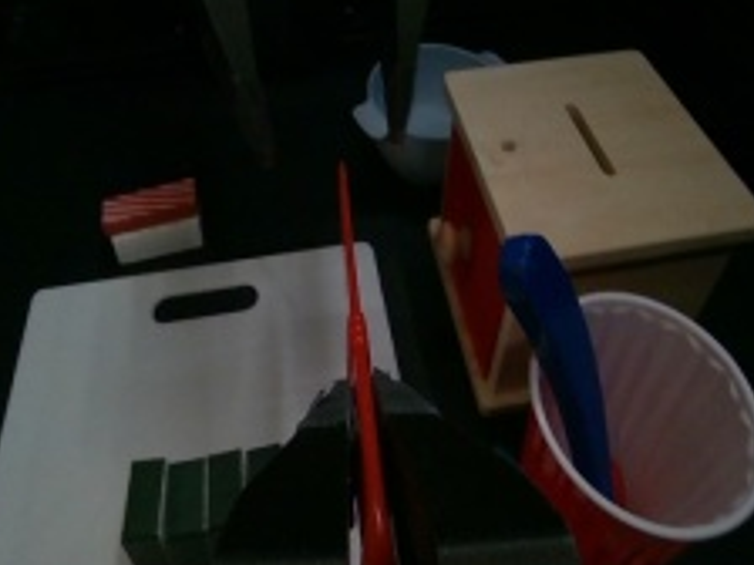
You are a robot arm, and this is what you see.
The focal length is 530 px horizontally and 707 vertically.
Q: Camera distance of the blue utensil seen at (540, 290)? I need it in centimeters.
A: Approximately 21.4cm.
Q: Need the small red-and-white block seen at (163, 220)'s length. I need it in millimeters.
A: Approximately 67mm.
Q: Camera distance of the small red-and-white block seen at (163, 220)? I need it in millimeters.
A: Approximately 393mm.
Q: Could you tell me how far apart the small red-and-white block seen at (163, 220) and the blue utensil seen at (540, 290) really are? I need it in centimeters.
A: Approximately 28.2cm.
